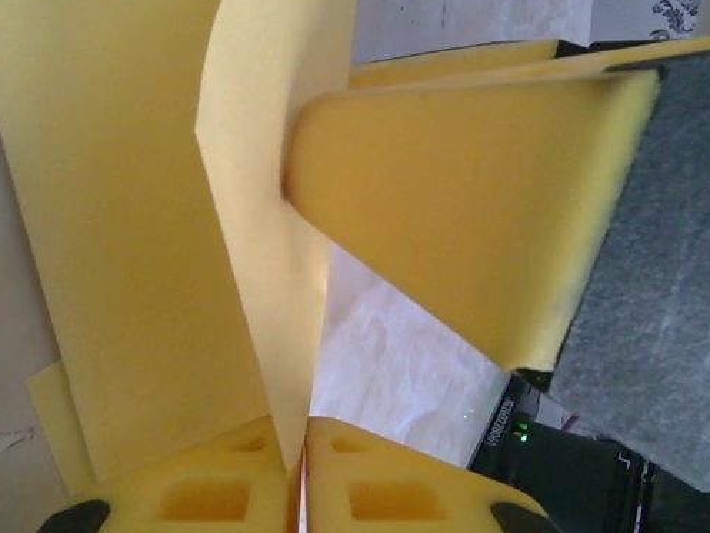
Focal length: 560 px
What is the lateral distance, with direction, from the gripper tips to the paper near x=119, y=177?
left 2.5 cm
